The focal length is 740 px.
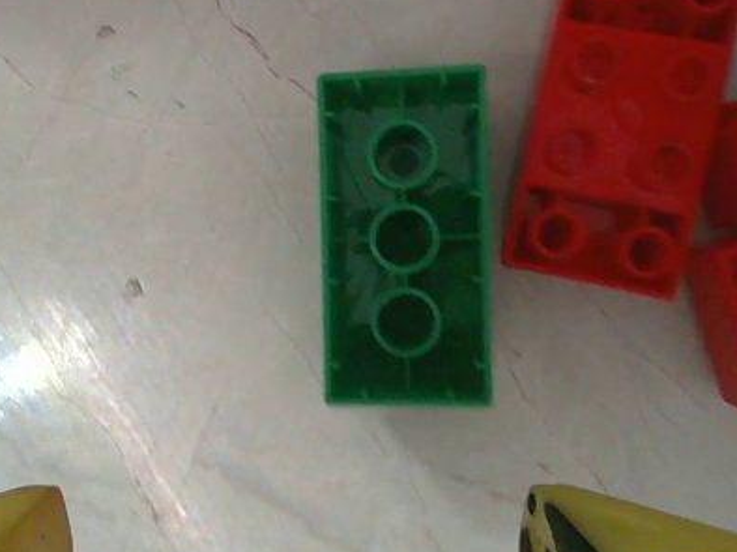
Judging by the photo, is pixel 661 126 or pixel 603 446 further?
pixel 603 446

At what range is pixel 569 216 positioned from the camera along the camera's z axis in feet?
0.453

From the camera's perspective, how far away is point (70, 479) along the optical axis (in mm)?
171

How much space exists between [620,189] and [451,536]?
8.2 centimetres

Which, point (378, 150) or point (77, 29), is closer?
point (378, 150)

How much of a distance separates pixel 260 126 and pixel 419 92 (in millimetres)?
40

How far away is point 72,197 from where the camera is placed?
16.7 centimetres

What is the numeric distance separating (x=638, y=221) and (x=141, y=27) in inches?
4.51

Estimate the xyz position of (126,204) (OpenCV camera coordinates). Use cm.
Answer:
(-5.7, -1.7, 16.6)

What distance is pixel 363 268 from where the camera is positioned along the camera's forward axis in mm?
146

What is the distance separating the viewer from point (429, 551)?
167 mm

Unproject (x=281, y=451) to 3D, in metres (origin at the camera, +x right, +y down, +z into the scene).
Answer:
(-0.020, 0.040, 0.167)

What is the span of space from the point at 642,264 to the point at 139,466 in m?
0.118

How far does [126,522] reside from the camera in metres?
0.171

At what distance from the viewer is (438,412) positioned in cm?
16.5

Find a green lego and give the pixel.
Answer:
(404,236)

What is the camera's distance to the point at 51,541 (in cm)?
8.5
